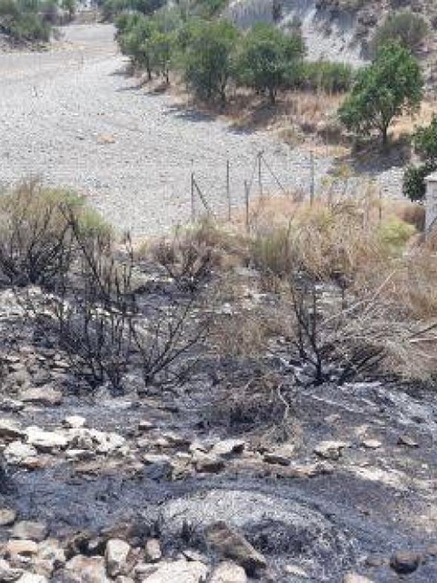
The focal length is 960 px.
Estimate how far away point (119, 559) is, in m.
6.51
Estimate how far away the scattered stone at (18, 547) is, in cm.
652.7
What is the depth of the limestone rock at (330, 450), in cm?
868.0
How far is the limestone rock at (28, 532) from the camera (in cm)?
682.0
